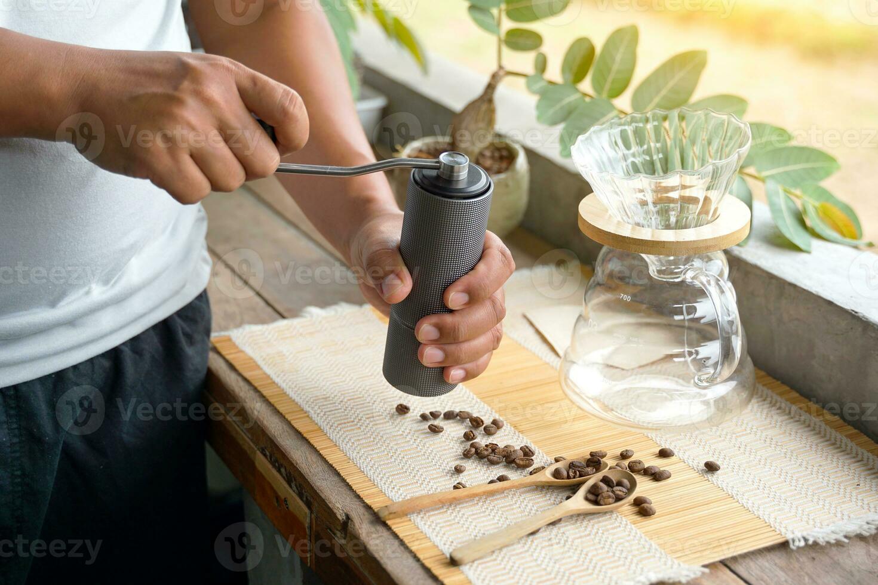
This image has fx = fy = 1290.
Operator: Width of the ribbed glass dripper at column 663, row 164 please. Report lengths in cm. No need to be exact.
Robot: 11 centimetres
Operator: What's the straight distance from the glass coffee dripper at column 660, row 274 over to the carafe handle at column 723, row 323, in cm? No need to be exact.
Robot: 7 centimetres
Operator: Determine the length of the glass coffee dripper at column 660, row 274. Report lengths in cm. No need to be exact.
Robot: 22 centimetres
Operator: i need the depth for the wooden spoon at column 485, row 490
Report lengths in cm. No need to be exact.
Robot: 80 centimetres
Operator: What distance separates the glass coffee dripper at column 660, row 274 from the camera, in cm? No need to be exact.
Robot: 89 centimetres
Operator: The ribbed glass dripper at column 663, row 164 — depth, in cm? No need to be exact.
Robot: 93 centimetres
